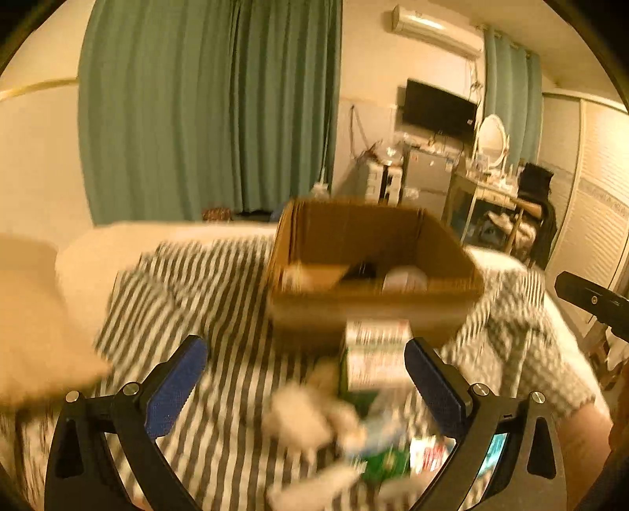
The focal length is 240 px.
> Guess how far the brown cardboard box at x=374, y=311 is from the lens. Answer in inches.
10 in
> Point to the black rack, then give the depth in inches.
I can't tell, because I don't see any black rack.
